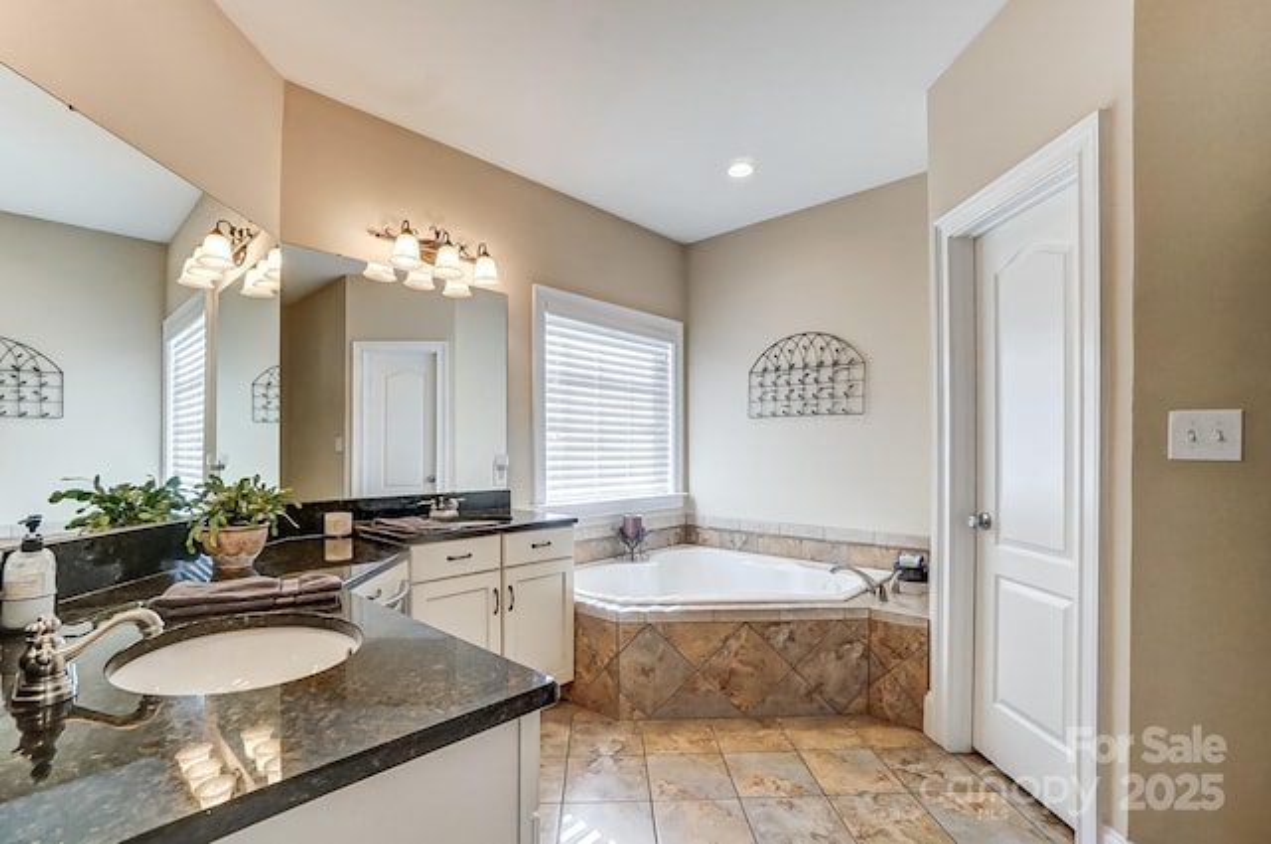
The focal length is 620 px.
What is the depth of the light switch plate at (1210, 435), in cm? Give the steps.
Opposite edges: (1167, 435), (1243, 435)
Real span ≈ 18.1 cm
Span in pixels = 1243 - 1167 = 76 px
Distance = focal length * real span / span in pixels = 620 * 18.1 / 76 = 147.7 cm
